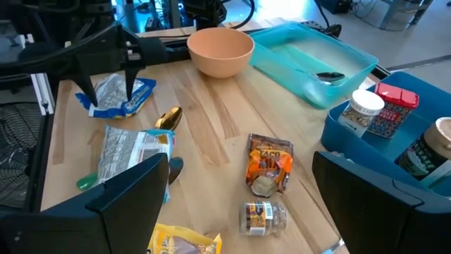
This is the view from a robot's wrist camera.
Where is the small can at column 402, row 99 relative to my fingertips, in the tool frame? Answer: right: 28.3 centimeters, down: 3.8 centimeters and forward: 27.2 centimeters
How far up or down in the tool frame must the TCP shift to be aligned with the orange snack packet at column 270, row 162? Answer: down: 12.3 centimeters
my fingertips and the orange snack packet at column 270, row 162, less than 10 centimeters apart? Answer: no
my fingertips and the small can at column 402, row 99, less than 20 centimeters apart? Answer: no
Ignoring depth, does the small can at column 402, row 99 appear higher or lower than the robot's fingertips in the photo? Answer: higher
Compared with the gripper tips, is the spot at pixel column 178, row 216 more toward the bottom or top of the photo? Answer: bottom
